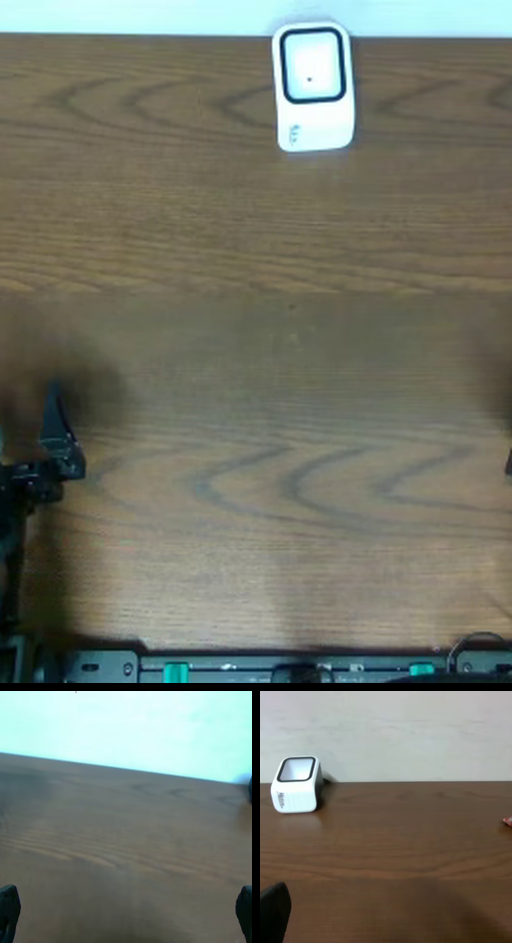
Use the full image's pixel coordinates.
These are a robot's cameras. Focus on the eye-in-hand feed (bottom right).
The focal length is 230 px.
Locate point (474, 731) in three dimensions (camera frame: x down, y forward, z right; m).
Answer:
(-0.207, 0.534, 0.214)

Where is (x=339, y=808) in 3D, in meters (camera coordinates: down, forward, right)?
(-0.019, 0.504, -0.101)

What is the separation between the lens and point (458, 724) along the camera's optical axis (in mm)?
527

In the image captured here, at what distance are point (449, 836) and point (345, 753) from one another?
0.34 metres

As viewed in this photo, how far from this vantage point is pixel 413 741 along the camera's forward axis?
21.84 inches

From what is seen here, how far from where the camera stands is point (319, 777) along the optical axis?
1.716 ft

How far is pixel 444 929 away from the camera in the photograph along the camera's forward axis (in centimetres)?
25.4

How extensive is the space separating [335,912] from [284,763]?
0.36 metres

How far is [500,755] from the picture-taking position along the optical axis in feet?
1.84

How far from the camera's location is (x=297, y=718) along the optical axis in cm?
53.7

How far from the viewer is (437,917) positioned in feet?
0.88

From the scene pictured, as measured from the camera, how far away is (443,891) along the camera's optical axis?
29.8 centimetres

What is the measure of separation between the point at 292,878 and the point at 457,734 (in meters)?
0.47

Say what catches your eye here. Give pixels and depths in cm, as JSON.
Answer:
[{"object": "scanner", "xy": [297, 785], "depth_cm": 45.3}]

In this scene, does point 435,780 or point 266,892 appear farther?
point 435,780

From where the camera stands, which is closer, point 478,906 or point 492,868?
point 478,906

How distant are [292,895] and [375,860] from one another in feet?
0.40
